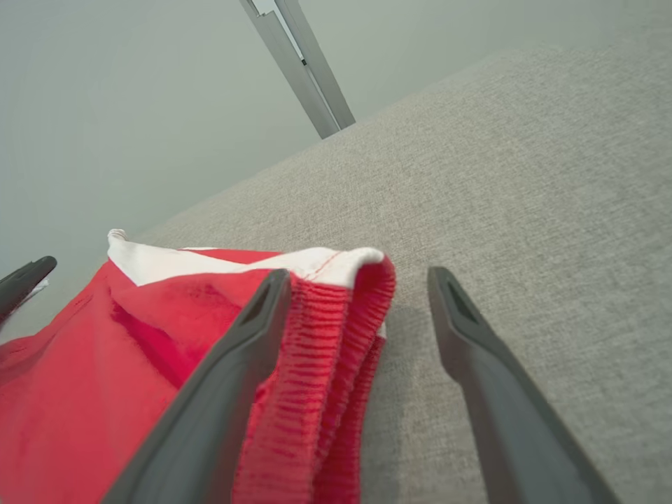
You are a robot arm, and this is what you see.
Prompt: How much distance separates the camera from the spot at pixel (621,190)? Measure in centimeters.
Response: Roughly 12.9cm from the viewpoint.

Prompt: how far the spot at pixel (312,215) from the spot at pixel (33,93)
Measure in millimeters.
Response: It comes to 667mm.

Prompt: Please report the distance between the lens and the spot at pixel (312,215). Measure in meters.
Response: I'd say 0.223m.

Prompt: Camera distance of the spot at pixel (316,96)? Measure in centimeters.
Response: Around 60.4cm.

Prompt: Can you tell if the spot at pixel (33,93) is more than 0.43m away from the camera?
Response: yes

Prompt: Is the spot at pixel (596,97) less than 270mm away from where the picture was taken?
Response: yes

